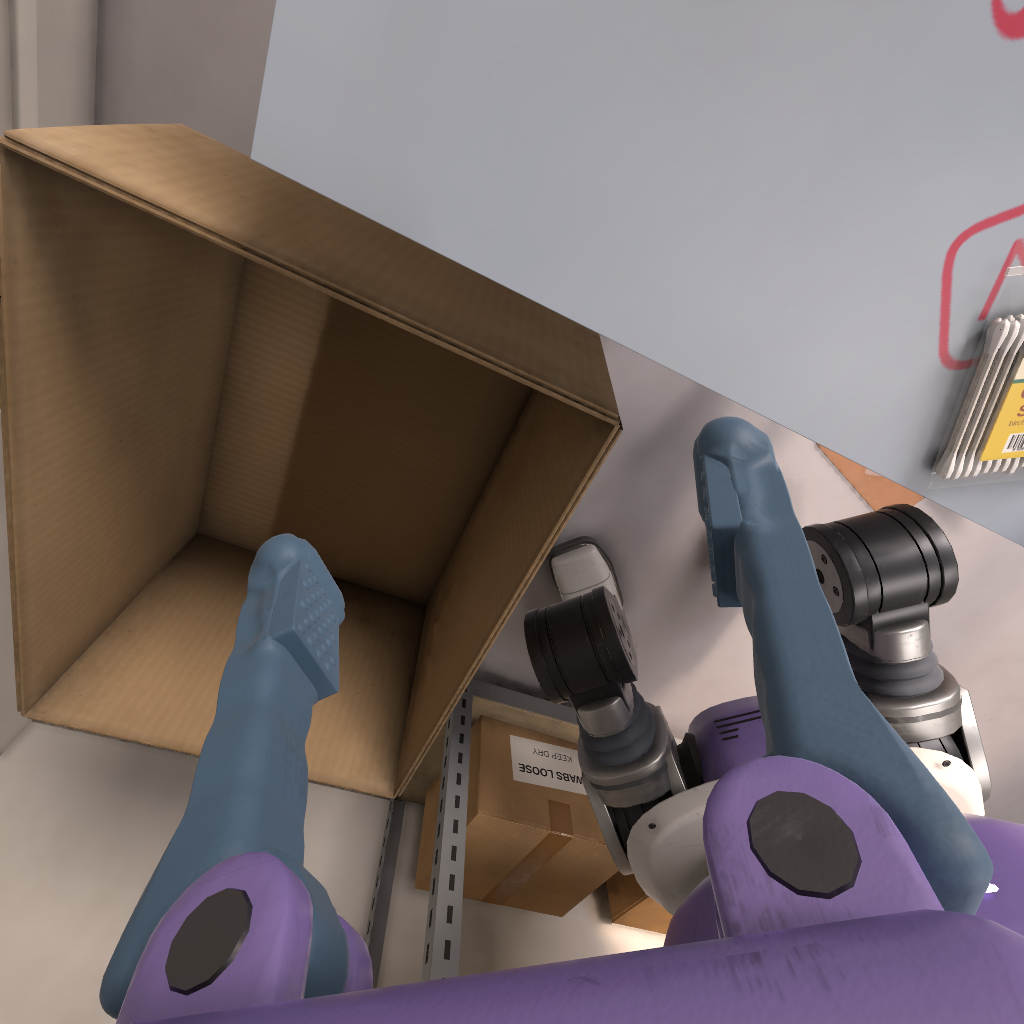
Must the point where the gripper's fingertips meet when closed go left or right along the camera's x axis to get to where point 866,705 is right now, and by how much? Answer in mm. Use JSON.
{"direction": "right", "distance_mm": 44}

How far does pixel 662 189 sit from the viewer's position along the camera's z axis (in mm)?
187

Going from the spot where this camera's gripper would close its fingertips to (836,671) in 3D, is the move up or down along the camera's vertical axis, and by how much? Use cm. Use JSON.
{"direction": "down", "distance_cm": 1.8}

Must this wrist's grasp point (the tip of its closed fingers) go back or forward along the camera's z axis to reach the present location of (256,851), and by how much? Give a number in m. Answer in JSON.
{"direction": "back", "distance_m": 0.067}

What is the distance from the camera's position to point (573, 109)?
6.84 inches

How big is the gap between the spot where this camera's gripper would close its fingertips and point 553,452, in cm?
20.9

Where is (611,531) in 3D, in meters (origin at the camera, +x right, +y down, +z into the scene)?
(0.185, 0.036, 0.926)

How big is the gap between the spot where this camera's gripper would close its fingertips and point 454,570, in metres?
0.40

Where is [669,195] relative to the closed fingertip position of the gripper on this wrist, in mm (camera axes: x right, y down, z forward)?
(62, -122, 52)

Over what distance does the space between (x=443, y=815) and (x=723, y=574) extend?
84.7 centimetres

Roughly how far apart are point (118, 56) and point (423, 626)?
2.444ft

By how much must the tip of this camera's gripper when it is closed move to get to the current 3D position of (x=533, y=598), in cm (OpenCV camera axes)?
(4.6, 17.2, 86.9)

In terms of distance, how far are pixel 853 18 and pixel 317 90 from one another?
180mm

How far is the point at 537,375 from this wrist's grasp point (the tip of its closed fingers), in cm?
12.8

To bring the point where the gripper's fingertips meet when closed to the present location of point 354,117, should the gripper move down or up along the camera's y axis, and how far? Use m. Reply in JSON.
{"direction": "up", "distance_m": 0.140}

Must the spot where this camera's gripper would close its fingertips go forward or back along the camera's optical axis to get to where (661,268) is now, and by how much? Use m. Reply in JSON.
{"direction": "forward", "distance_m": 0.065}

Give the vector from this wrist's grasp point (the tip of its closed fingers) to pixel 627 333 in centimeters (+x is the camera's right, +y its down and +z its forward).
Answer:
(5.2, -7.9, 7.7)

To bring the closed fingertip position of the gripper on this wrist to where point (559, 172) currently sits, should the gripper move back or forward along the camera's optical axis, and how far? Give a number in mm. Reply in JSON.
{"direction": "forward", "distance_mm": 47}

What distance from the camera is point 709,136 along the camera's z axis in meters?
0.18

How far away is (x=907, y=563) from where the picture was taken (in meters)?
0.54
